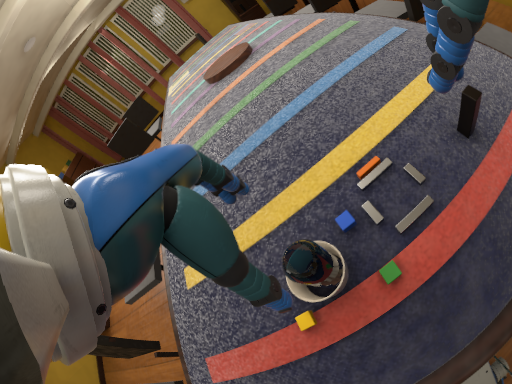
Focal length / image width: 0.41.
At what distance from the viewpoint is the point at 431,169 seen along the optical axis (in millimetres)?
307

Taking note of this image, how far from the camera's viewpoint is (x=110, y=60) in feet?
10.680

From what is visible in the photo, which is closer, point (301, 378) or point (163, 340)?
point (301, 378)

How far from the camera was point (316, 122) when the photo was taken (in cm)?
54.4

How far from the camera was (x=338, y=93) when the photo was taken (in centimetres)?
54.4

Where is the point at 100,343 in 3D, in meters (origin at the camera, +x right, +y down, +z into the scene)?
(-0.700, 0.682, 0.578)

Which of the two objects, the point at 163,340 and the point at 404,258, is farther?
the point at 163,340

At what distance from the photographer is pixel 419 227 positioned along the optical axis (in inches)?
11.23

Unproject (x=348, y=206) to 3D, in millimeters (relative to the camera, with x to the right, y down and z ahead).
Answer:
(184, 29, 389)

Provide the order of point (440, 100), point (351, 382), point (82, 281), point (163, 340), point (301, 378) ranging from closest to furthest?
point (82, 281) < point (351, 382) < point (301, 378) < point (440, 100) < point (163, 340)

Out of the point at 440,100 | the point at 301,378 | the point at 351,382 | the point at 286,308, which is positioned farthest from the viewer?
the point at 440,100

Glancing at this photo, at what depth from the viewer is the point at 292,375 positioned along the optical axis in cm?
28.3

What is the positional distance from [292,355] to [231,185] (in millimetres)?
346

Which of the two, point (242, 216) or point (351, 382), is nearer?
point (351, 382)

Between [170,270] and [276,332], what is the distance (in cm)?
42.8

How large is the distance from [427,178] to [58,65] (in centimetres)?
563.7

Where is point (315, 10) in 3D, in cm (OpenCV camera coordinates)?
(64.2, -195.7, 159.4)

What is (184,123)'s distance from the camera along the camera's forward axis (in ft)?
3.856

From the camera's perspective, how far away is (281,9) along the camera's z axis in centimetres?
229.3

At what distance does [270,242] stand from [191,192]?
39.3cm

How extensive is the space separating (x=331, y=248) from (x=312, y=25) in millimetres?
1191

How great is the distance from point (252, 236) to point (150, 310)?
2014 mm

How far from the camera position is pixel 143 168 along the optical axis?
0.075 metres
